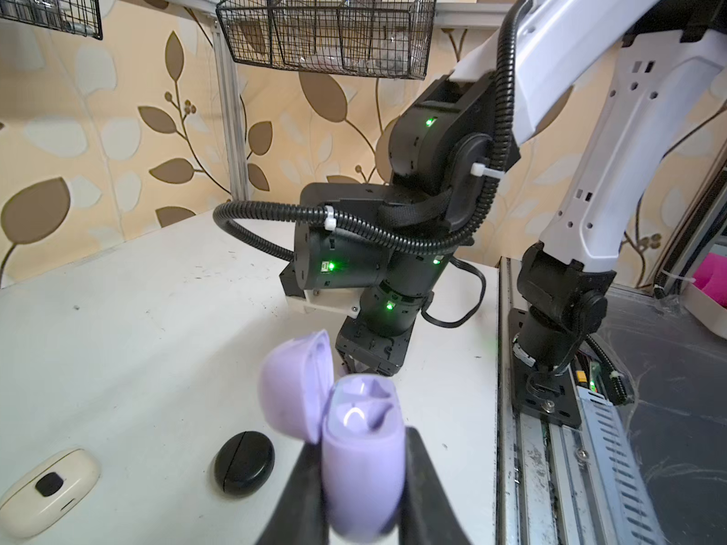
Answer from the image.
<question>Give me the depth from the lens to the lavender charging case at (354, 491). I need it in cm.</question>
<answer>The lavender charging case at (354, 491) sits about 6.6 centimeters away.</answer>
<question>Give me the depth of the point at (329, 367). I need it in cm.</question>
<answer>The point at (329, 367) sits about 9.3 centimeters away.</answer>
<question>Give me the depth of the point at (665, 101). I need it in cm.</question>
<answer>The point at (665, 101) sits about 23.9 centimeters away.</answer>
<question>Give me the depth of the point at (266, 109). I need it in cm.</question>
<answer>The point at (266, 109) sits about 77.7 centimeters away.</answer>
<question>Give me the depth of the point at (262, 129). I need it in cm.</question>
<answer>The point at (262, 129) sits about 80.6 centimeters away.</answer>
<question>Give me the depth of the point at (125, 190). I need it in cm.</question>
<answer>The point at (125, 190) sits about 61.3 centimeters away.</answer>
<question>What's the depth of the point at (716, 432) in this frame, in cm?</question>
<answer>Roughly 34.3 centimeters.</answer>
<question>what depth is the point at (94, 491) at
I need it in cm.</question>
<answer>The depth is 25.1 centimeters.</answer>
